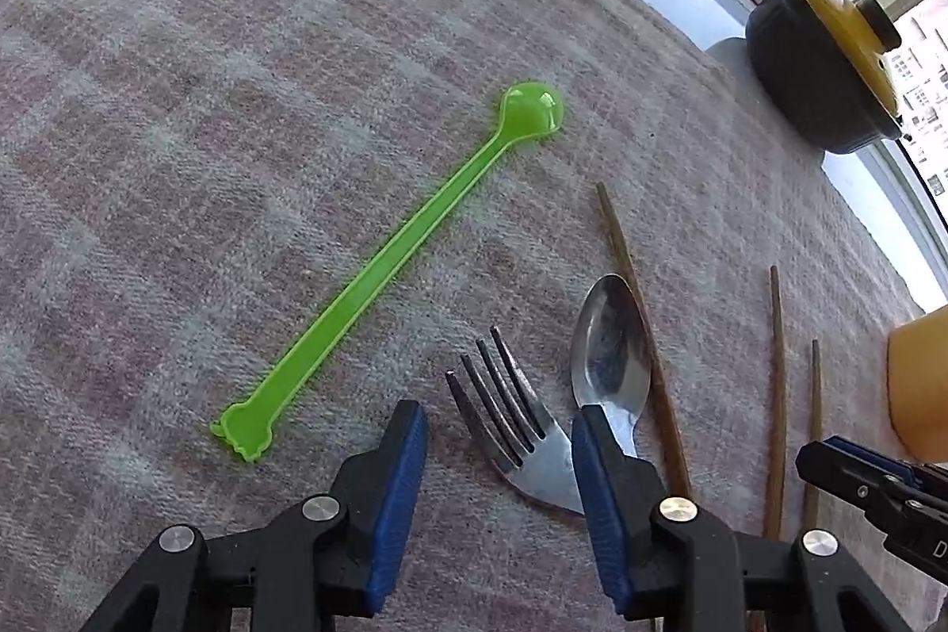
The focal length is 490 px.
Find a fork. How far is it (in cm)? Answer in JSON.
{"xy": [530, 452], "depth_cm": 13.2}
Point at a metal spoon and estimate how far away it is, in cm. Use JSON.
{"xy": [609, 338], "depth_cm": 15.1}
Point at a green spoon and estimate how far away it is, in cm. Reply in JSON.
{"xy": [530, 112], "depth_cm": 17.3}
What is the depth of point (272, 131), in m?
0.134
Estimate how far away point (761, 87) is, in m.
0.313
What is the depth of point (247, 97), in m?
0.133
